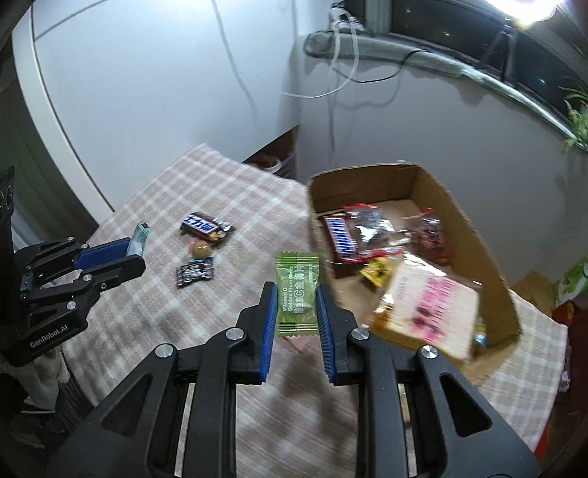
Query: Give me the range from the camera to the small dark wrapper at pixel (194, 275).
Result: 251 millimetres
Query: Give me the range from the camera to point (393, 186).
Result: 291 millimetres
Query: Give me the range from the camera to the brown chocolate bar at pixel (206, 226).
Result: 282 millimetres
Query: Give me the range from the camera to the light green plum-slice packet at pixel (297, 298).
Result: 127 millimetres
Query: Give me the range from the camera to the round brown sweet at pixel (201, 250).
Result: 264 millimetres
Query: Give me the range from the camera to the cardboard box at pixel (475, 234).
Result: 195 millimetres
